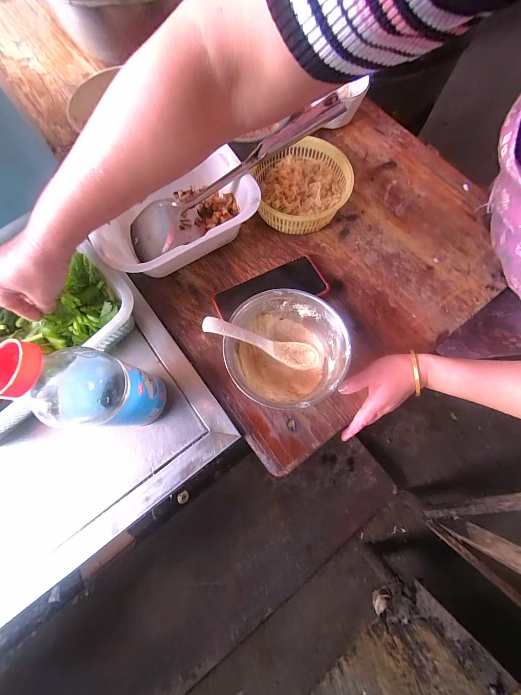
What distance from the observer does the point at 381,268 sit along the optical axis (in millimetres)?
425

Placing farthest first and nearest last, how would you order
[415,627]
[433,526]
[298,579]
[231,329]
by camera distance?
[298,579]
[433,526]
[415,627]
[231,329]

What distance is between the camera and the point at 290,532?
98.2 centimetres

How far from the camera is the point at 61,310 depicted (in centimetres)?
34.9

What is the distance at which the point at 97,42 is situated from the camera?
1.509 feet

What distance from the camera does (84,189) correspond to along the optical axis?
22.4 centimetres

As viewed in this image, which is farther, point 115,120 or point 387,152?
point 387,152

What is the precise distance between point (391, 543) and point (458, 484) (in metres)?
0.340

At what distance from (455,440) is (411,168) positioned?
1045mm

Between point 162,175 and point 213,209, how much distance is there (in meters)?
0.196

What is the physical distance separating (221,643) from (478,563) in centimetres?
85.6

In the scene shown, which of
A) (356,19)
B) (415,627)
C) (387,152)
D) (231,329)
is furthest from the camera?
(415,627)

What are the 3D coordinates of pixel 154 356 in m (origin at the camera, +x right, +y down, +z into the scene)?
(-0.150, 0.012, 0.387)

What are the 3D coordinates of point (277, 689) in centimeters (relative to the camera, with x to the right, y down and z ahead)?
(5.4, 107.6, 88.6)

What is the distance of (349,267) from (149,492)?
16.59 inches

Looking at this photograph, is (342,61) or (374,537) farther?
(374,537)

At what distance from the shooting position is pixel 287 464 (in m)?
0.352

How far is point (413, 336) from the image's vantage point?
1.292 feet

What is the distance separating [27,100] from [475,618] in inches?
69.54

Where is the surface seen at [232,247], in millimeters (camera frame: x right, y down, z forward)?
(-46, -161, 436)

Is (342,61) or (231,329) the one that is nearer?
(342,61)

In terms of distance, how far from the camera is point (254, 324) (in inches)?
14.65

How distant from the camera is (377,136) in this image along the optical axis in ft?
1.634
